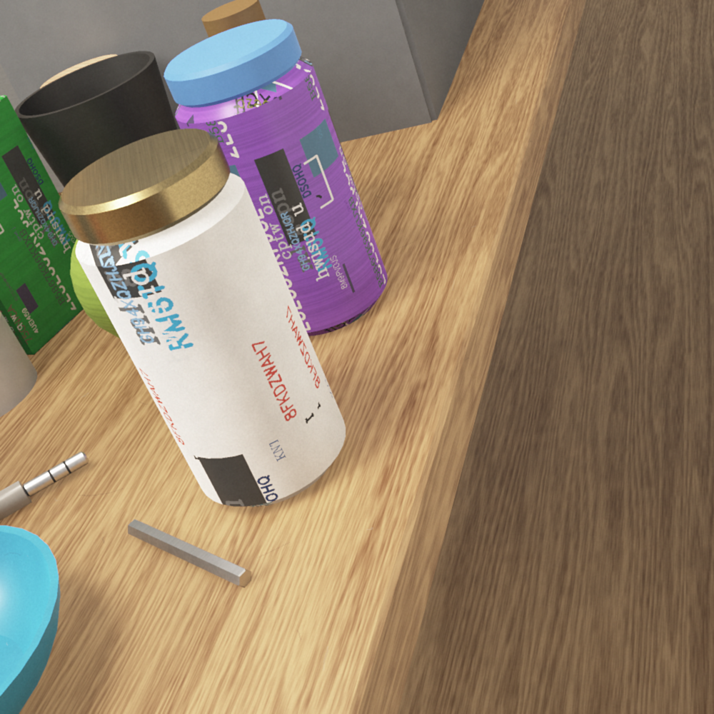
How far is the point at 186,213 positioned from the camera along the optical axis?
32.8cm

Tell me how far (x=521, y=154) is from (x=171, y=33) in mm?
254

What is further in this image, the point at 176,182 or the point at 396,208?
the point at 396,208

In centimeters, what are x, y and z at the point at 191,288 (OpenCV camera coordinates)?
(-5.5, -2.3, 33.5)

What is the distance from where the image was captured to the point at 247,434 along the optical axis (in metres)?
0.367

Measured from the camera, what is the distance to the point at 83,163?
567 mm

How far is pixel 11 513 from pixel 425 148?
1.109 ft

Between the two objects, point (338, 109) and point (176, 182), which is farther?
point (338, 109)

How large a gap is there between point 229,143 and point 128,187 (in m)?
0.109

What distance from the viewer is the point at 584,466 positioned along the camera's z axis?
57.50 inches

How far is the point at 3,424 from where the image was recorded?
51.6 cm

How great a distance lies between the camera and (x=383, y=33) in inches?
25.14

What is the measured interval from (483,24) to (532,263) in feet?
3.930

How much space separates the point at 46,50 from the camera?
699mm

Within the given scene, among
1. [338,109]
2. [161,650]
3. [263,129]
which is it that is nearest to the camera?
[161,650]

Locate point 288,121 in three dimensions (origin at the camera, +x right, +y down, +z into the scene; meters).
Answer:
(-0.029, -0.100, 0.429)

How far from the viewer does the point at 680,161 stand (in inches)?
83.37
